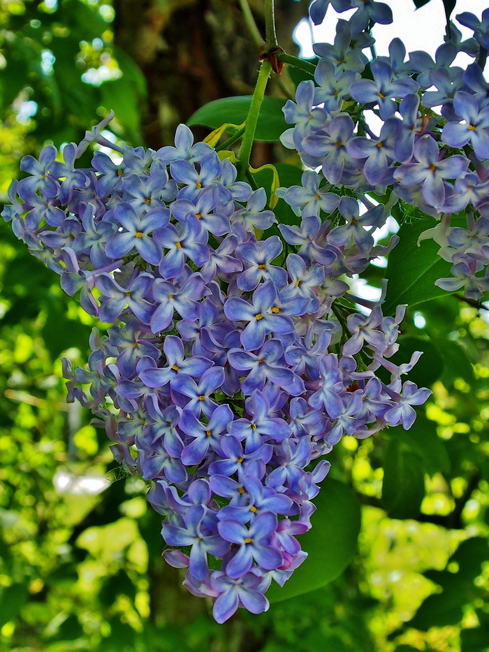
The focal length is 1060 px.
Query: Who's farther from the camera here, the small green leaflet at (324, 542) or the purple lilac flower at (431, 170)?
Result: small green leaflet
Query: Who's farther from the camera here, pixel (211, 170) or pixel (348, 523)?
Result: pixel (348, 523)
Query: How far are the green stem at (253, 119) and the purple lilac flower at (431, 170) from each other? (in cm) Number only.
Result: 6.4
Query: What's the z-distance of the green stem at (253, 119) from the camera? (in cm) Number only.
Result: 32.0
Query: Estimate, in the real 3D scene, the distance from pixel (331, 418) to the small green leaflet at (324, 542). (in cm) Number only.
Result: 5.7
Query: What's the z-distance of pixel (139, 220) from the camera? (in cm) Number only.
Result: 28.6
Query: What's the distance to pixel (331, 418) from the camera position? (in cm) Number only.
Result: 29.7
